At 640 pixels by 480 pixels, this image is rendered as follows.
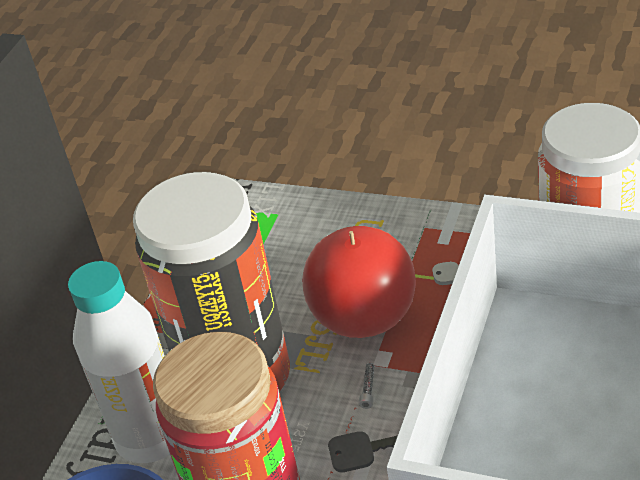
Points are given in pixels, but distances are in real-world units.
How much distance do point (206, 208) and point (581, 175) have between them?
240mm

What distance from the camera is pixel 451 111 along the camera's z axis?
2.41 metres

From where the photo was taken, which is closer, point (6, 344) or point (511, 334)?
point (511, 334)

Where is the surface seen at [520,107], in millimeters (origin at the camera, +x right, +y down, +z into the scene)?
(401, -265, 2385)

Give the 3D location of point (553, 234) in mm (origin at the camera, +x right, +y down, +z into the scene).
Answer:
(153, -4, 780)

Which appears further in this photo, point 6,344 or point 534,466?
point 6,344

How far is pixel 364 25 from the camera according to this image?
2685 millimetres

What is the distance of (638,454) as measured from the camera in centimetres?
71.3

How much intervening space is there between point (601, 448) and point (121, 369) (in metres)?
0.29

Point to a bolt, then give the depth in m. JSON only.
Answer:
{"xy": [367, 388], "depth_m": 0.773}

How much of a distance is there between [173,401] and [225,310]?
101mm

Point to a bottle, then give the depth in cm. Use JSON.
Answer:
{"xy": [118, 359], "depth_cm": 69.7}

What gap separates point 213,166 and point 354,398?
5.369 feet

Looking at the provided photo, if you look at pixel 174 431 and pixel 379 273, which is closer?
pixel 174 431

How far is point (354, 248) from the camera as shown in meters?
0.78

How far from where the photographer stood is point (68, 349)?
1068mm

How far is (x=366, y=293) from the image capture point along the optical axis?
30.30 inches

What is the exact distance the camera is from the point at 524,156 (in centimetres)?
227.1

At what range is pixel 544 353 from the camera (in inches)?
30.73
